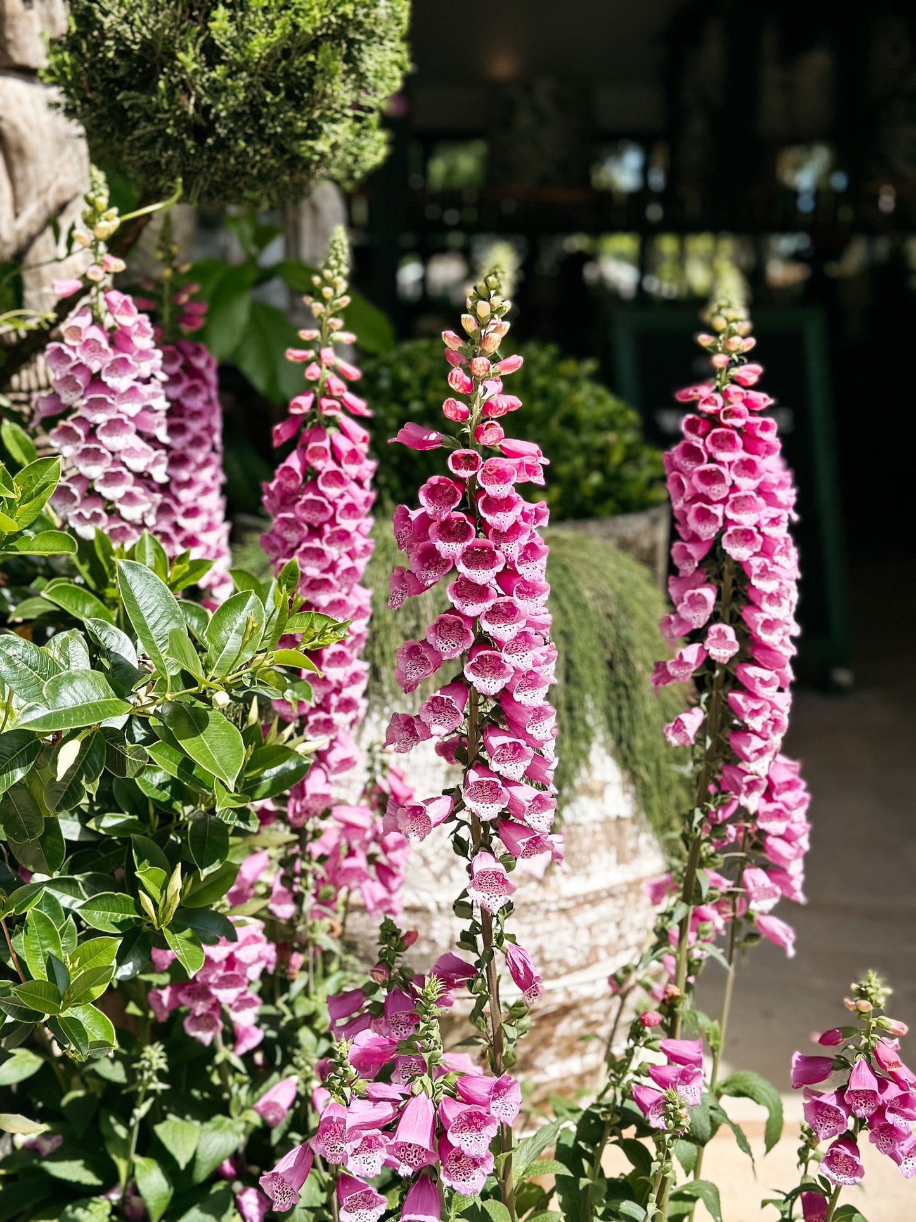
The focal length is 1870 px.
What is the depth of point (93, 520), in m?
1.821
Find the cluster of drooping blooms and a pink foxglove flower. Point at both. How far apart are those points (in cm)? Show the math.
Cluster of drooping blooms: at (735, 640), depth ≈ 170.7 cm
Pink foxglove flower: at (335, 586), depth ≈ 174.4 cm
Offset in the image plane ≈ 37.2 cm
Depth offset = 174.4 - 170.7 = 3.7 cm
Total distance = √(offset in the image plane² + depth offset²) = √(37.2² + 3.7²) = 37.4 cm
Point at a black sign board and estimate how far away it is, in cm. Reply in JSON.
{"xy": [801, 434], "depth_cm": 405.3}
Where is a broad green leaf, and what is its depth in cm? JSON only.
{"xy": [149, 609], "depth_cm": 157.7}
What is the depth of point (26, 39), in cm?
217.2
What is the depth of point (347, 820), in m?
1.811
